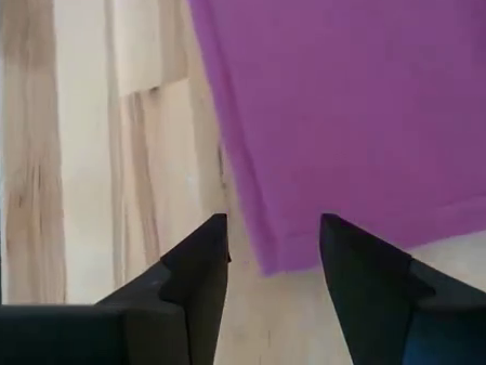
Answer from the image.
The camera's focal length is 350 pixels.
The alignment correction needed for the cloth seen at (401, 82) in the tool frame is 5.8 centimetres right and 3.8 centimetres up.
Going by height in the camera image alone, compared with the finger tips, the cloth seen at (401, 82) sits higher.
